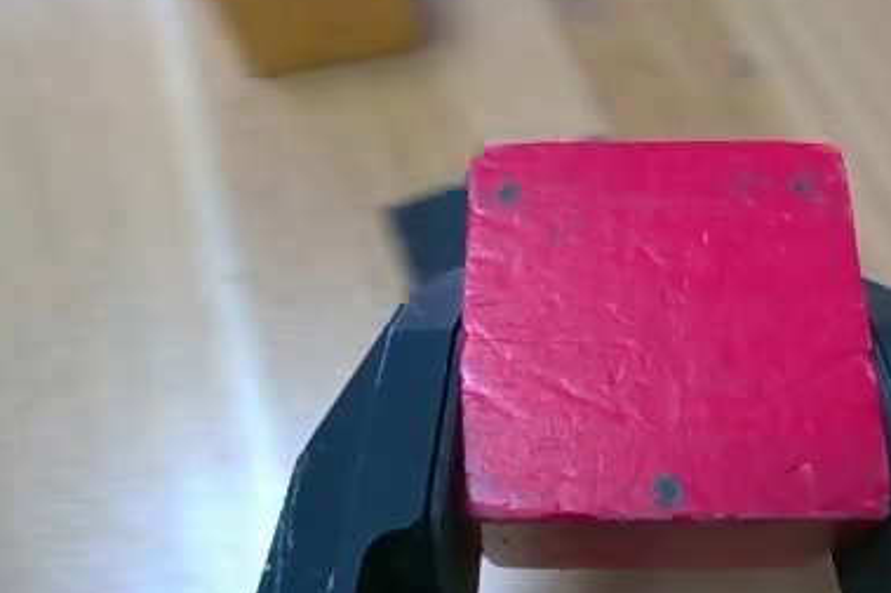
1. What's the red block's width? [metres]
0.040
